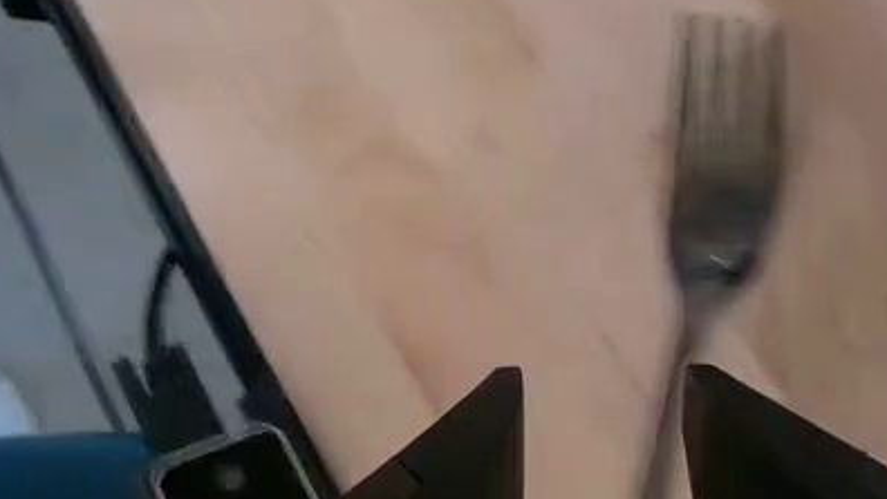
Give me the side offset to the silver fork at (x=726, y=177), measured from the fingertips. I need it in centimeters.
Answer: right by 3.0 cm
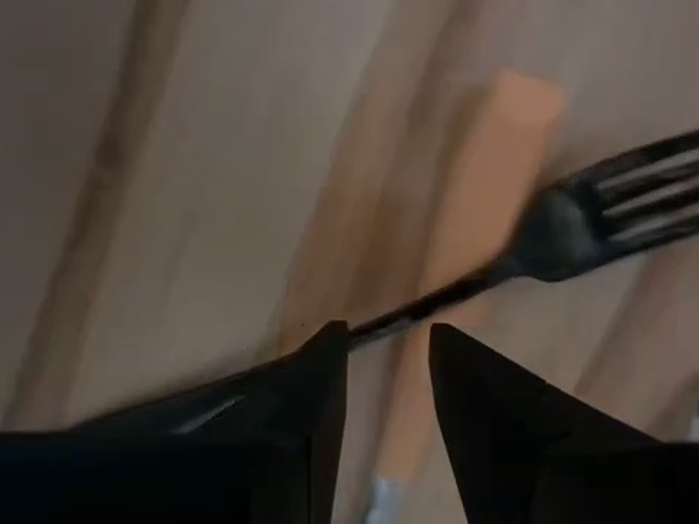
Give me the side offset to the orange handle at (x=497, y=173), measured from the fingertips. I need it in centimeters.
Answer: right by 2.4 cm
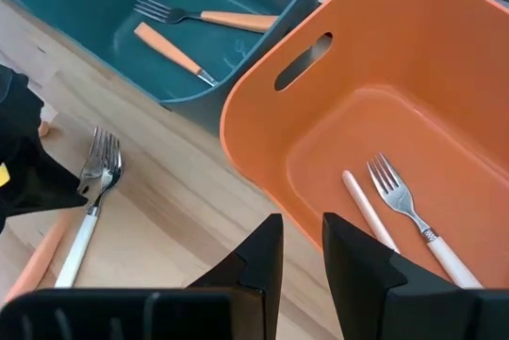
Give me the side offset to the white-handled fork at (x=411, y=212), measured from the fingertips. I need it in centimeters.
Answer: right by 10.9 cm
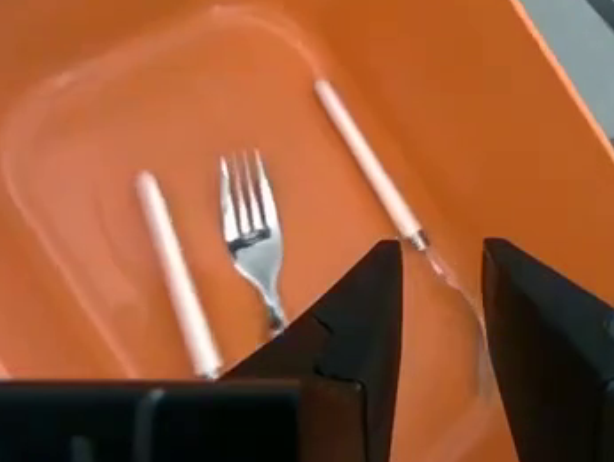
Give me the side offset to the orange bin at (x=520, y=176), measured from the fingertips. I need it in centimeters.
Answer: right by 4.0 cm
